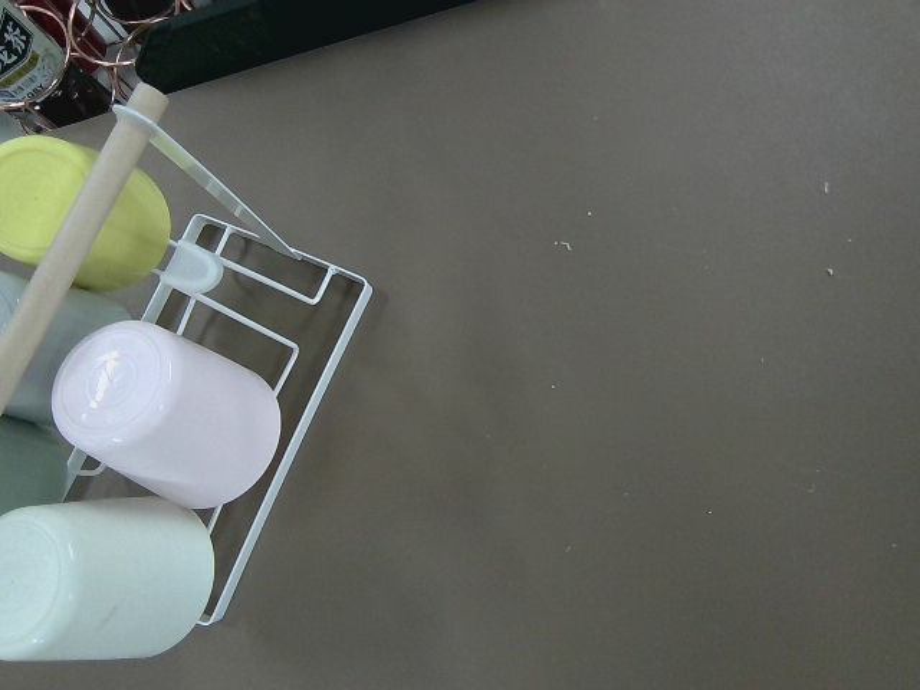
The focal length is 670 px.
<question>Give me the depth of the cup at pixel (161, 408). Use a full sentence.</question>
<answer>The camera is separated from the cup at pixel (161, 408) by 27 cm.</answer>
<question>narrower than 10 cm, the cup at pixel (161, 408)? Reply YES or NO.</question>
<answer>YES</answer>
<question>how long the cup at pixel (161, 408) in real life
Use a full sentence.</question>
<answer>Lengthwise, the cup at pixel (161, 408) comes in at around 10 cm.</answer>
